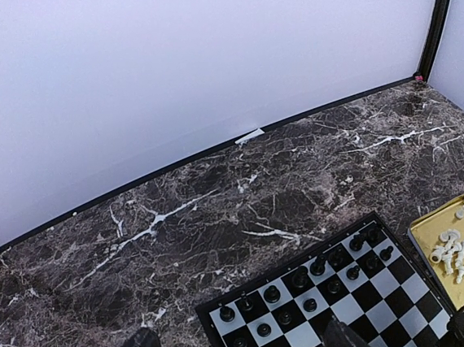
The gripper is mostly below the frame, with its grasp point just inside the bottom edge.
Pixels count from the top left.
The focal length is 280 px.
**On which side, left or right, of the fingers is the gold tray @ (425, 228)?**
right

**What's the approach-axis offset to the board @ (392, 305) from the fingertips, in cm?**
14.3

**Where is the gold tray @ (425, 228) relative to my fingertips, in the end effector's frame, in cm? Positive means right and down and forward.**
28.3, 10.8, 24.2

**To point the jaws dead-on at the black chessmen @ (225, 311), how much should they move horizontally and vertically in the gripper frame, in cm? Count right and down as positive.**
-1.5, 15.1

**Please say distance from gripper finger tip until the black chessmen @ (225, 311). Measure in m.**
0.213

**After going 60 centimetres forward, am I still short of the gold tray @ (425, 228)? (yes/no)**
No

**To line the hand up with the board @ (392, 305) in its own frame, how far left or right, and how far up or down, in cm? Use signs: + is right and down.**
18.7, 15.5

